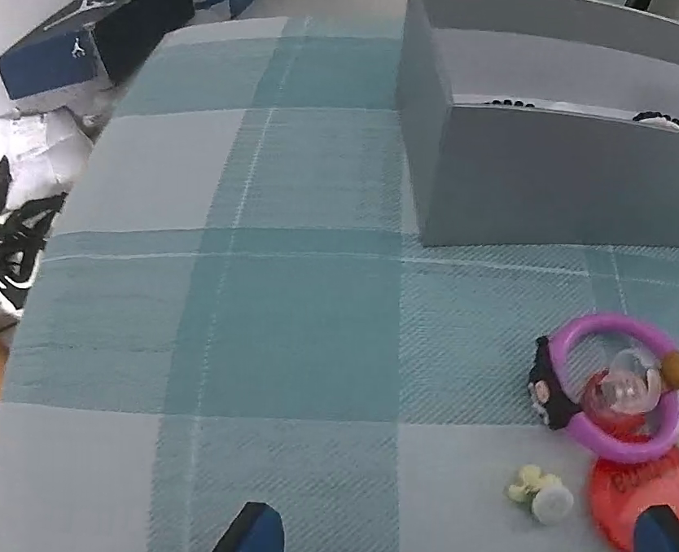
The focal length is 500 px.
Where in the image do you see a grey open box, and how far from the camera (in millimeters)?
(604, 152), 139 millimeters

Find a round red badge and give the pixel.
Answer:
[649,500]

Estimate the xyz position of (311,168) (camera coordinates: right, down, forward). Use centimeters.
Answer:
(-1.3, -4.4, 20.4)

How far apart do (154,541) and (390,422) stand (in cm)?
8.0

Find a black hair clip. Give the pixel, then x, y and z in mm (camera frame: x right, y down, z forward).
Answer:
(551,388), at (61, 32, 133)

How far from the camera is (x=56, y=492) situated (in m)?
0.133

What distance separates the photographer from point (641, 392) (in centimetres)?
13.0

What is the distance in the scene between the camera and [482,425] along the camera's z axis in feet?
0.463

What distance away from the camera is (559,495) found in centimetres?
12.1

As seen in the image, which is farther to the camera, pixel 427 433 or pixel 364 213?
pixel 364 213

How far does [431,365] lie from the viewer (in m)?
0.153

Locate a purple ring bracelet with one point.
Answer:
[620, 388]

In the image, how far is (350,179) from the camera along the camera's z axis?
7.88 inches

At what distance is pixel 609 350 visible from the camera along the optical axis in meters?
0.154

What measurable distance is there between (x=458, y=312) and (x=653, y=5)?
3.272 feet

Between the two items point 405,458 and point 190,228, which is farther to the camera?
point 190,228

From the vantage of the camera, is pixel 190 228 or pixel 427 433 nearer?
pixel 427 433

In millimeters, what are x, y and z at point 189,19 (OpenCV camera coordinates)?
(-351, -564, 963)

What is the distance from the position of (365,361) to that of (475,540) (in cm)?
6.4

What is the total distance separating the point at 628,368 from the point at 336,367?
91 mm

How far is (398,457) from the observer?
5.39 inches
